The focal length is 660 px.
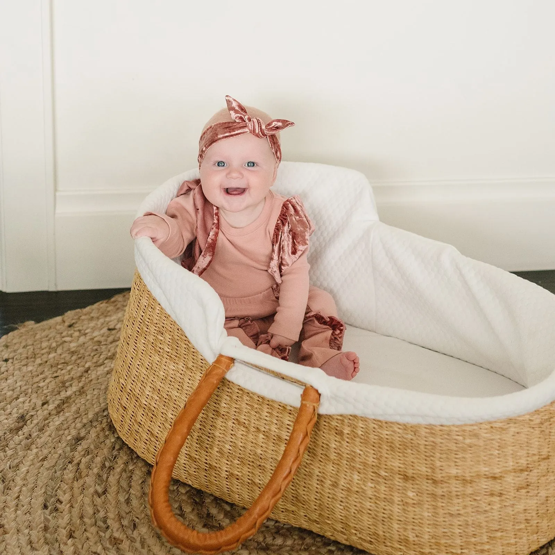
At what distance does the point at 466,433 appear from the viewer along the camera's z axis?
826 mm

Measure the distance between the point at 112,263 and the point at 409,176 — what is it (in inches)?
31.2

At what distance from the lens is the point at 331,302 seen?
133 centimetres

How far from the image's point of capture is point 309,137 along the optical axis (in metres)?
1.63

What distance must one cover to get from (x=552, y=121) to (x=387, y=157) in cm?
46

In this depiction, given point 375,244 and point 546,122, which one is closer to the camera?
point 375,244

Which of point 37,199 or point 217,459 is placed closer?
point 217,459

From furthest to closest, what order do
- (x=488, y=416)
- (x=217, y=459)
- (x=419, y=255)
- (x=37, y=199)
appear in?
(x=37, y=199), (x=419, y=255), (x=217, y=459), (x=488, y=416)

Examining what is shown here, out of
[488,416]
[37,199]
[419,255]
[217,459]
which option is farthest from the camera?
[37,199]

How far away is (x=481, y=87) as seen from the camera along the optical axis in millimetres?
1664

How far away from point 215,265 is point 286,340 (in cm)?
21

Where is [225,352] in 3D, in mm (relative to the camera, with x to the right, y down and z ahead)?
(-72, 103, 915)

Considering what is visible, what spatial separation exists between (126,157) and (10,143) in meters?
0.26

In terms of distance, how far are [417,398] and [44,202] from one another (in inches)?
43.1

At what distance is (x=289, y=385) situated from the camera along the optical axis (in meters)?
0.89

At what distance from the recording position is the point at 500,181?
178 cm

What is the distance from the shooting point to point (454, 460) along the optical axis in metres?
0.84

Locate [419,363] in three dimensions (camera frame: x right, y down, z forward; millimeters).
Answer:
(270, 162, 1259)

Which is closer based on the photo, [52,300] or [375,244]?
[375,244]

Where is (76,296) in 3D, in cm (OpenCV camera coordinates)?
(-49, 5, 163)

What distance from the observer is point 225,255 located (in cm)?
128

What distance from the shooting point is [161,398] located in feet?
3.43

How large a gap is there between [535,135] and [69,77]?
1.17m
